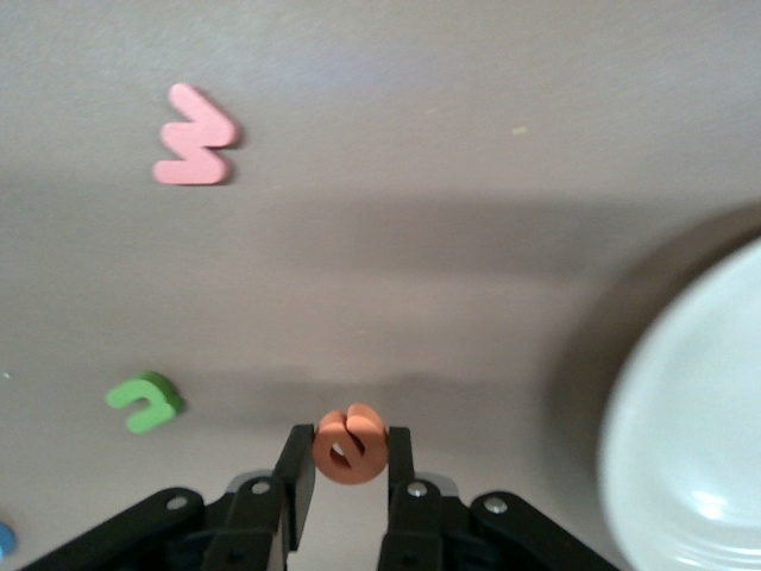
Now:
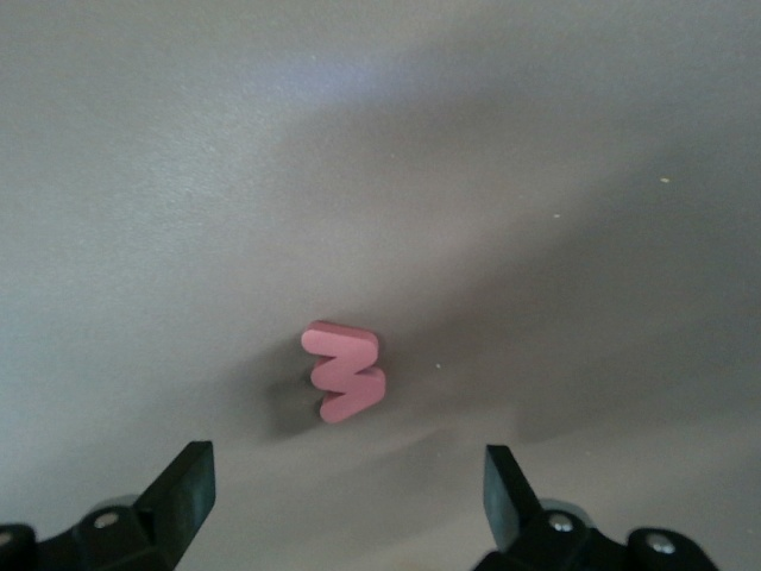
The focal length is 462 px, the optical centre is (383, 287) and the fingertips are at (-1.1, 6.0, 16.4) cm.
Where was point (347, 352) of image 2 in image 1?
[204, 124]
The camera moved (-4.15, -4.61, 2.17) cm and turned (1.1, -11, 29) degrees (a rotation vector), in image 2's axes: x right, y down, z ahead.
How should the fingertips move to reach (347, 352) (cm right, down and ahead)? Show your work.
In image 1: (204, 124)
Lens distortion: small
With the camera's turn undone = (204, 124) rotated by (-1.1, 11, -29) degrees = (248, 222)
Parallax in y = 222 - 352 = -130 px
Pixels from centre = 222 - 287 = -65 px
Depth = (focal length · move down - pixels from centre · move ahead) / parallax = (462 · (-4.61) - (-65) · 2.17) / (-130) = (-2129.82 - (-141.05)) / (-130) = -1988.77 / (-130) = 15.3 cm
Right of the camera = (x - centre x) · depth / focal length = (347 - 383) · 15.3 / 462 = -1.2 cm
Down from the camera = (y - centre y) · depth / focal length = (352 - 287) · 15.3 / 462 = 2.2 cm
From the fingertips = (right, down, depth) - fingertips = (-1.2, 2.2, 15.3) - (-1.1, 6.0, 16.4) = (-0.1, -3.8, -1.1) cm
Between the fingers? no
